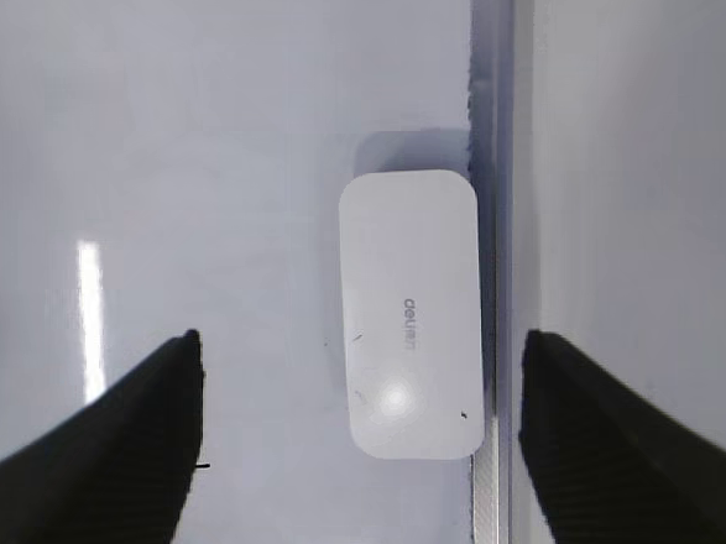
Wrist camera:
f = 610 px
- the eraser distance from viewpoint: 28.7cm
- point (36, 501) range from camera: 6.8cm
- point (150, 339) distance to camera: 32.3cm
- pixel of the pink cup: no pink cup in this image
